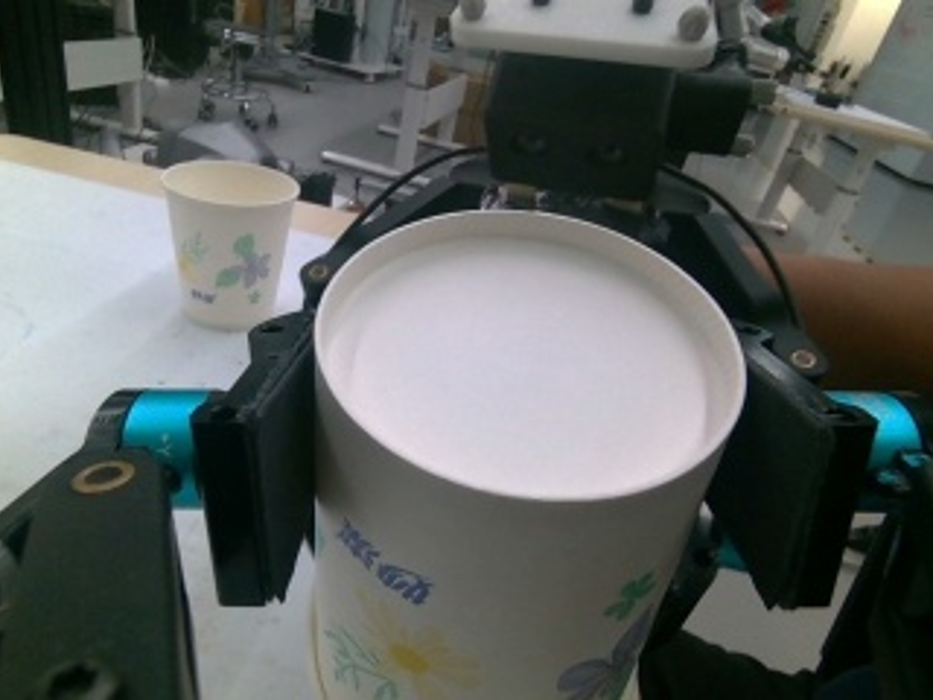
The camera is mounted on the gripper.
**Grasp planning: width of the paper cup at pixel (243, 217) in centimeters?**
5.7 centimeters

**Longest visible extent of the paper cup at pixel (243, 217) in centimeters?**
9.9 centimeters

**Give me the depth of the paper cup at pixel (243, 217). (Unit: centimeters)**
32.9 centimeters

